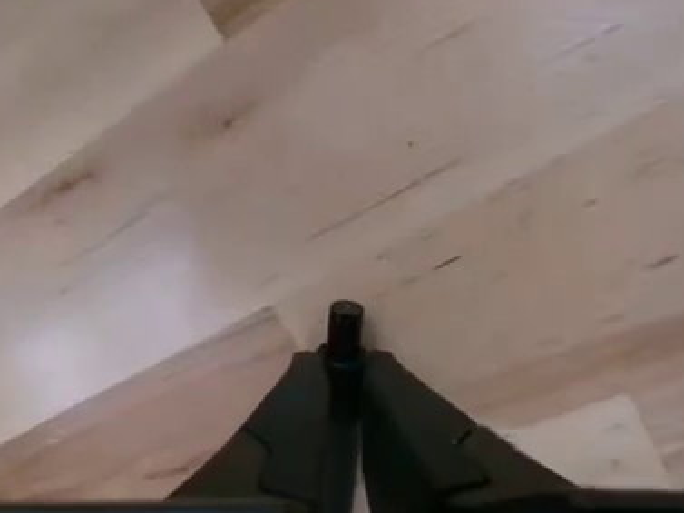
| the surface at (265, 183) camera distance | 10.6 centimeters. |
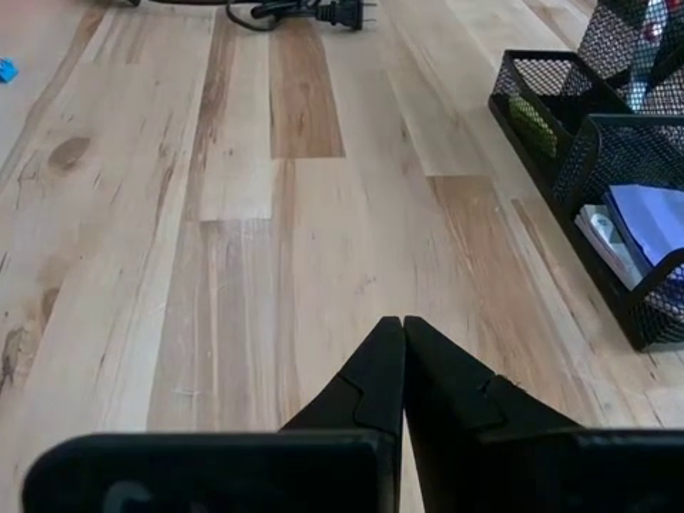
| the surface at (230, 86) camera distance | 32.2 centimeters. |
